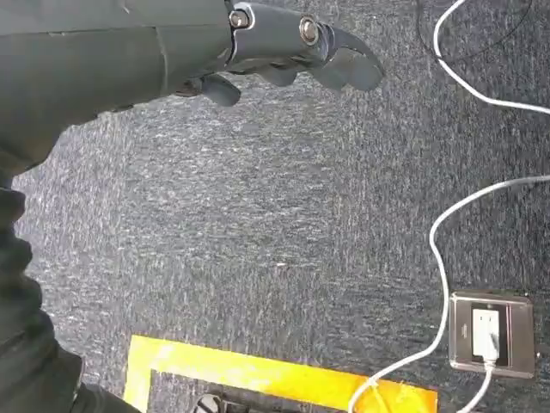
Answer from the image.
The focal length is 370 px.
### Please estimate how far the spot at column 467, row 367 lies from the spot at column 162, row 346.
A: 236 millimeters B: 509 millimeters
B

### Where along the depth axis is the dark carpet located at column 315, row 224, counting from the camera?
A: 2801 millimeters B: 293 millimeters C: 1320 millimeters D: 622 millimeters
D

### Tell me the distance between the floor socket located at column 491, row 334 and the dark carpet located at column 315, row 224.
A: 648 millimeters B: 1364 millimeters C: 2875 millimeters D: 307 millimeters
D

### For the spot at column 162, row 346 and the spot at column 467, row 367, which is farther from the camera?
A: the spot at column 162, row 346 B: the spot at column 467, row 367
A

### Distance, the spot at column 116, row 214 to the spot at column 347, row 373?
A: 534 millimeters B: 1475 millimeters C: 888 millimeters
A

